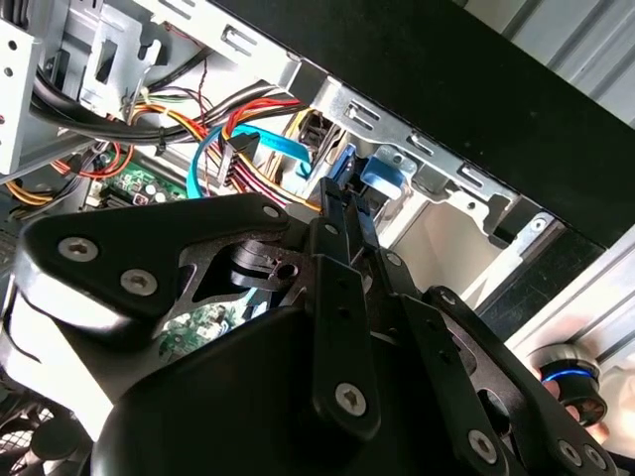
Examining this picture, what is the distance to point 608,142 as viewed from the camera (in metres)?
0.127

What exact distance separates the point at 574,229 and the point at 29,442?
415mm

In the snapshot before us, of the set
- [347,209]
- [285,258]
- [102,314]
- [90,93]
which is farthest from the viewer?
[90,93]

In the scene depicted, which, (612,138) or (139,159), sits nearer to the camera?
(612,138)

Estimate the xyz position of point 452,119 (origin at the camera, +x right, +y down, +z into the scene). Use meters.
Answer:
(0.045, -0.038, 0.128)

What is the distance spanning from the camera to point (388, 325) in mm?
101

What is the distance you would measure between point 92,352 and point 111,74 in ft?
0.756

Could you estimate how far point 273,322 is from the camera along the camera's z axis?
8.4 cm

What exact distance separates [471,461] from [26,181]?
40.0 cm

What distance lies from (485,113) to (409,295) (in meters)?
0.064

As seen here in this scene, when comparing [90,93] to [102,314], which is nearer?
[102,314]

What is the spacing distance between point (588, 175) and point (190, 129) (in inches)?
8.39

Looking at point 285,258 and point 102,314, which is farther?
point 285,258

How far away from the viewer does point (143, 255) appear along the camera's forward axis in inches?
2.99

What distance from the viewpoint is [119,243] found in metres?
0.076

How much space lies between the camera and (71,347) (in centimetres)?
6.5

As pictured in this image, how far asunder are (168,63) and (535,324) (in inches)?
15.54

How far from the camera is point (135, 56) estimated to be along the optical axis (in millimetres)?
235

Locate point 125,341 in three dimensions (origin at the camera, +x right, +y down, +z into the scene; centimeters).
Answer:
(-3.3, 1.8, 6.8)

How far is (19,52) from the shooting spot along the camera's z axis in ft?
0.460

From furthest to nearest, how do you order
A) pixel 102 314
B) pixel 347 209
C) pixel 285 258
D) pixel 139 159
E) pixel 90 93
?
pixel 139 159 → pixel 90 93 → pixel 347 209 → pixel 285 258 → pixel 102 314

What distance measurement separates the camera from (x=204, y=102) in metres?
0.287

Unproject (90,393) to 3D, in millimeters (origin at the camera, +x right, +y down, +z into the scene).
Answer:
(-37, 26, 63)
